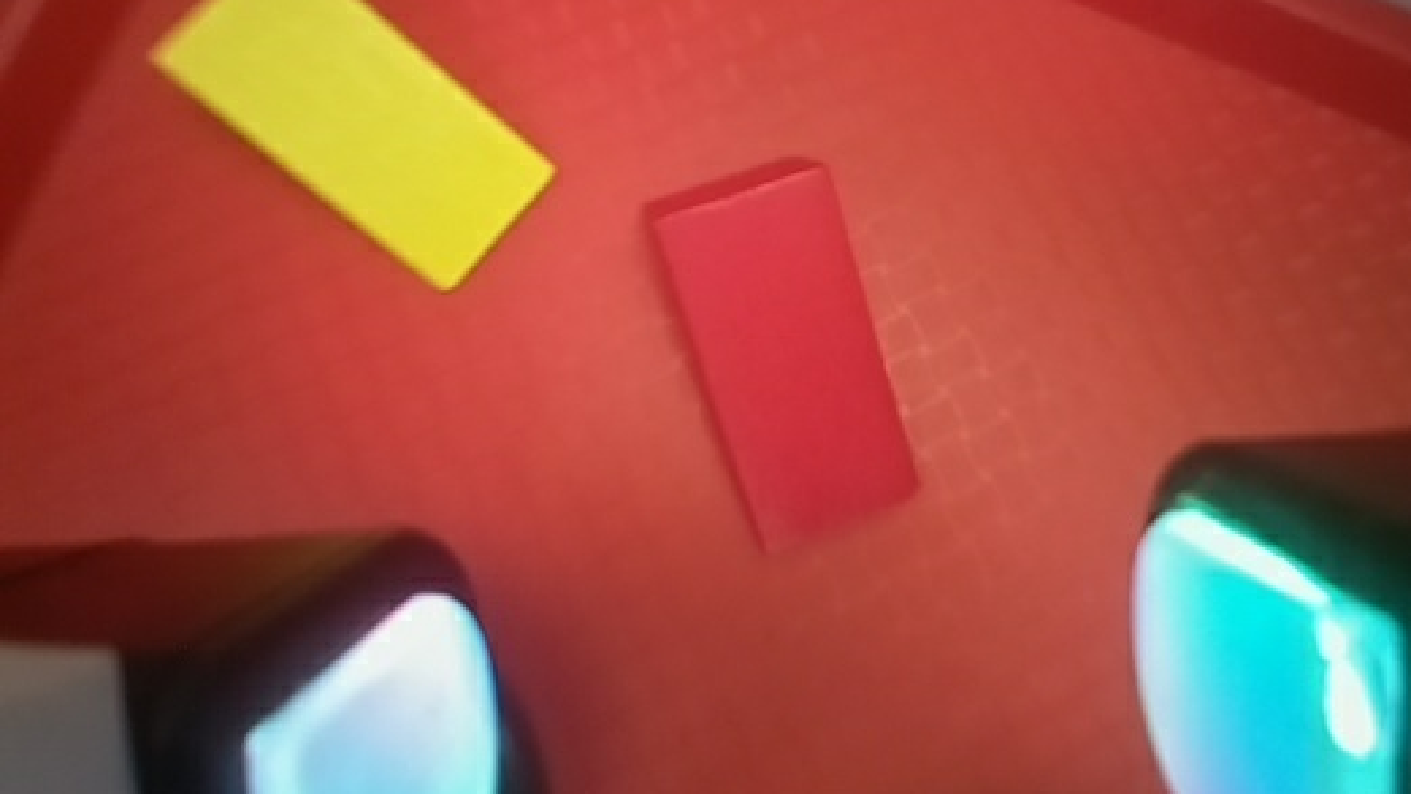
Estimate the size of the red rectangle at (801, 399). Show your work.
Physical span ~ 5.9 cm
Edge pixels: (732, 183), (842, 526)
Span in the image = sqrt((842 - 732)**2 + (526 - 183)**2) = 360 px
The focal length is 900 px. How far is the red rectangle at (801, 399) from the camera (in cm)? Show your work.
Depth = focal length * physical span / span in the image = 900 * 5.9 / 360 = 14.8 cm
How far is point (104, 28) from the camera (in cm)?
15.3
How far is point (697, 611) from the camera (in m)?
0.149
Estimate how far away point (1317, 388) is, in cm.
16.6
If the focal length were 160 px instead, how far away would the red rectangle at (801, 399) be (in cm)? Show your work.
Depth = focal length * physical span / span in the image = 160 * 5.9 / 360 = 2.6 cm
